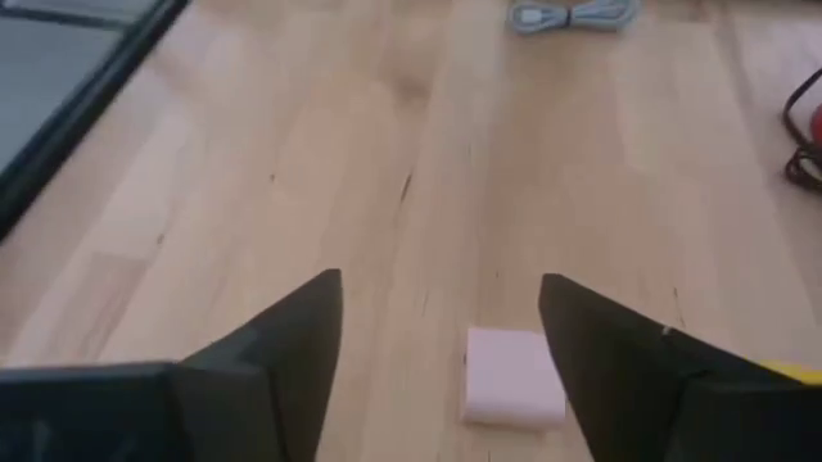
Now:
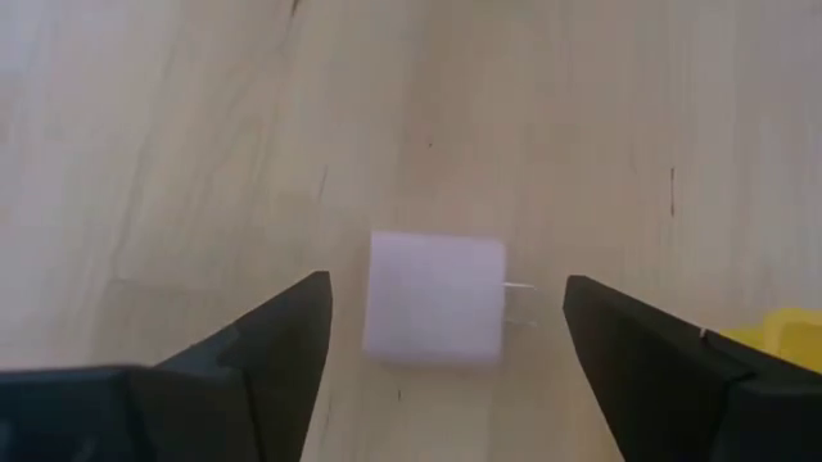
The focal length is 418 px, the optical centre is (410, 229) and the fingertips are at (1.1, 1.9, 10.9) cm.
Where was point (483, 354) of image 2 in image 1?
[553, 410]
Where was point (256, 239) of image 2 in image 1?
[384, 341]
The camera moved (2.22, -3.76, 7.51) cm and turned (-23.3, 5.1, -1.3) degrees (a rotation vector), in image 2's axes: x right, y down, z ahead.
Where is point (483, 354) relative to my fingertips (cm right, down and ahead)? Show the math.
Match in image 1: (553, 410)
Lens distortion: small
Corrected for the turn = (553, 410) rotated by (23.3, -5.1, 1.3) degrees = (500, 230)
Shift in y = 230 - 354 = -124 px
Pixels from centre = 230 - 229 = 1 px
Depth = (focal length * move down - pixels from centre * move ahead) / shift = (418 * (-3.76) - 1 * 7.51) / (-124) = (-1571.68 - 7.51) / (-124) = -1579.19 / (-124) = 12.7 cm
Right of the camera = (x - centre x) * depth / focal length = (483 - 410) * 12.7 / 418 = 2.2 cm
Down from the camera = (y - centre y) * depth / focal length = (354 - 229) * 12.7 / 418 = 3.8 cm
Offset = (right, down, depth) - fingertips = (2.2, 3.8, 12.7) - (1.1, 1.9, 10.9) = (1.1, 1.9, 1.8) cm
Between the fingers? no
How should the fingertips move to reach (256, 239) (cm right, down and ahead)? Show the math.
Match in image 1: (384, 341)
Lens distortion: small
Corrected for the turn = (384, 341) rotated by (23.3, -5.1, 1.3) degrees = (346, 167)
Shift in x = 346 - 256 = 90 px
Pixels from centre = 346 - 410 = -64 px
Depth = (focal length * move right - pixels from centre * move ahead) / shift = (418 * 2.22 - (-64) * 7.51) / 90 = (927.96 - (-480.64)) / 90 = 1408.6 / 90 = 15.7 cm
Right of the camera = (x - centre x) * depth / focal length = (256 - 410) * 15.7 / 418 = -5.8 cm
Down from the camera = (y - centre y) * depth / focal length = (239 - 229) * 15.7 / 418 = 0.4 cm
Offset = (right, down, depth) - fingertips = (-5.8, 0.4, 15.7) - (1.1, 1.9, 10.9) = (-6.9, -1.5, 4.8) cm
Between the fingers? no
